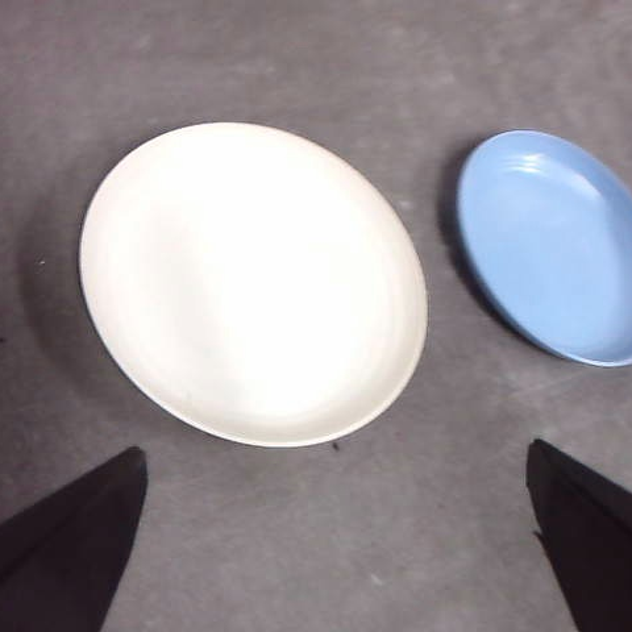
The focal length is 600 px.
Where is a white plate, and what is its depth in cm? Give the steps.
Location: (252, 275)
Edge pixels: (91, 203), (415, 365)
Size in pixels = sqrt((415 - 91)**2 + (365 - 203)**2) = 362 px
Real size ~ 20.3 cm
Distance = focal length * real size / size in pixels = 600 * 20.3 / 362 = 33.6 cm
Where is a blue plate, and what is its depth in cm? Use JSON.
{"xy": [568, 257], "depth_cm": 48.6}
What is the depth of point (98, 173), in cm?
35.0
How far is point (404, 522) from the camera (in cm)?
34.7
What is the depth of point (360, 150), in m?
0.44
